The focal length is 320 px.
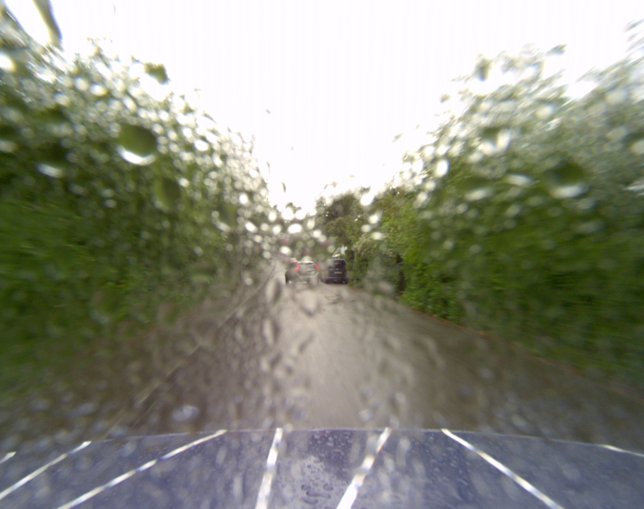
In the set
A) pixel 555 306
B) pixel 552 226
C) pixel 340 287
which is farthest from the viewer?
pixel 340 287

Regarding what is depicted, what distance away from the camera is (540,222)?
645cm

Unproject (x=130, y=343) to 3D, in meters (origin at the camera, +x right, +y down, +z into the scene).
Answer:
(-3.81, 1.75, 5.85)

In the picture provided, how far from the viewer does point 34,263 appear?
339 centimetres

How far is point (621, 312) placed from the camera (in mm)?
4023

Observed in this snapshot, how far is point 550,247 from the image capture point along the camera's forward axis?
5251mm

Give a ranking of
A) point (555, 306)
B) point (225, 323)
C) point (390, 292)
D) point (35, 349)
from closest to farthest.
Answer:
point (35, 349)
point (555, 306)
point (225, 323)
point (390, 292)

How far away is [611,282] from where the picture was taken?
166 inches

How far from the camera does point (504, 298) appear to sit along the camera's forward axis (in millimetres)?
6146

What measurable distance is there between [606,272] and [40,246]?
691cm

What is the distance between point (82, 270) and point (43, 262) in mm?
849

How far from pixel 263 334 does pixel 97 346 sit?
349 cm

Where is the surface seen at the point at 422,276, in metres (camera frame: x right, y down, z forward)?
(2.79, 0.65, 9.72)

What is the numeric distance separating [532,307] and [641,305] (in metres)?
1.59

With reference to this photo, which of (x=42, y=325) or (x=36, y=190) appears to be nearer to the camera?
(x=42, y=325)

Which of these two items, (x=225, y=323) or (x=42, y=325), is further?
(x=225, y=323)

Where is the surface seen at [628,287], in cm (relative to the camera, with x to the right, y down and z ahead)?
(331, 37, 401)

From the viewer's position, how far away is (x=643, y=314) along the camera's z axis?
385 cm

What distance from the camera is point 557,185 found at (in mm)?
4961

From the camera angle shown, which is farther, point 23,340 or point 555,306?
point 555,306

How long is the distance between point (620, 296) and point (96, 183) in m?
8.07

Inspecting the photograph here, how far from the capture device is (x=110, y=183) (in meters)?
5.32

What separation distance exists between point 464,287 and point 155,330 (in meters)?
6.92
